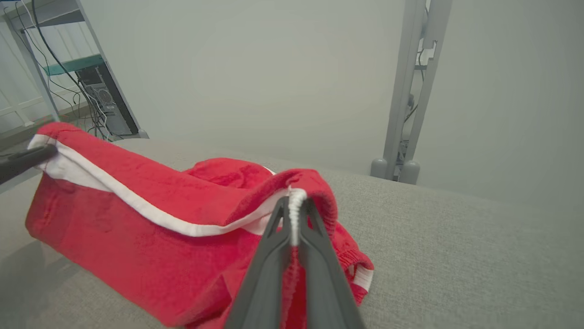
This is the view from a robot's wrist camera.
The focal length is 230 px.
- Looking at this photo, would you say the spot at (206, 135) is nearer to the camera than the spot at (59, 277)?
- nope
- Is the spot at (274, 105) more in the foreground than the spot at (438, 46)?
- nope
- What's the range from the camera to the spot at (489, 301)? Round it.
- 6 inches
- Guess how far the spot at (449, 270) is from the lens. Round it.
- 7 inches
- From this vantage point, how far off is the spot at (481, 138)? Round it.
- 17 inches
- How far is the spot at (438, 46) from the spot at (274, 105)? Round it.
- 15 inches
